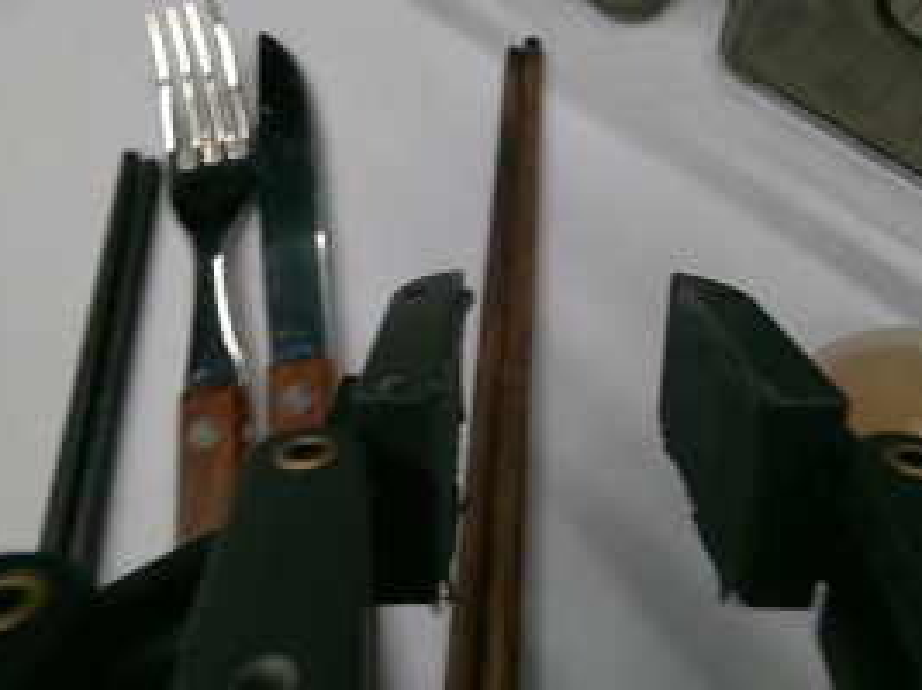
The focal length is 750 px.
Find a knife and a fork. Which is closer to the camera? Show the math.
Knife: at (295, 239), depth ≈ 16.8 cm
Fork: at (208, 112), depth ≈ 19.7 cm
Comparison: 16.8 < 19.7
Closer: knife
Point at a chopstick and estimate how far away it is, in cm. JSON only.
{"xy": [94, 405], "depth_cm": 15.4}
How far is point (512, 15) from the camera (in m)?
0.205
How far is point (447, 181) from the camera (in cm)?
17.8
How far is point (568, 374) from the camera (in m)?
0.149
